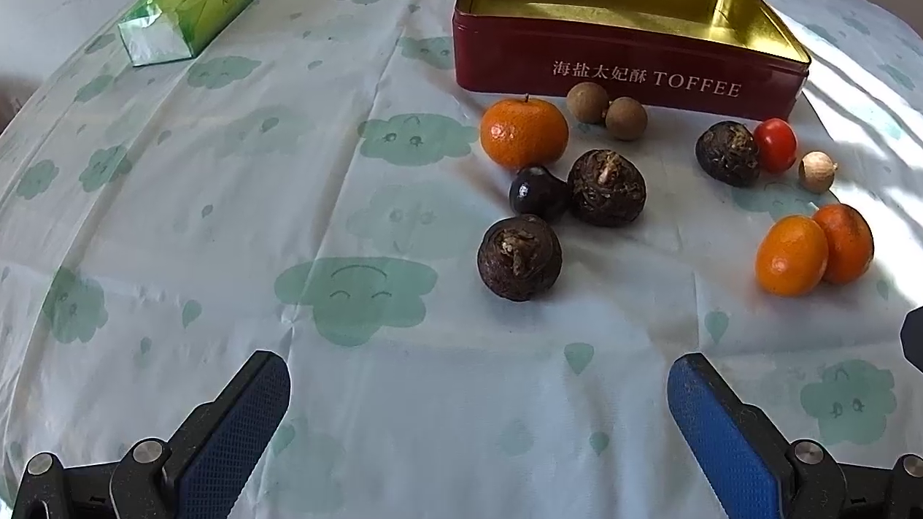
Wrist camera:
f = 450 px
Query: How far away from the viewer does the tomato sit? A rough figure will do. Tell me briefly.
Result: Estimated at 21 cm.
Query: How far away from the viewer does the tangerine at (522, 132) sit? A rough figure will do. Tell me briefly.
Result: Estimated at 20 cm.
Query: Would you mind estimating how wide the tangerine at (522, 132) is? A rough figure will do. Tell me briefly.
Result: 4 cm, roughly.
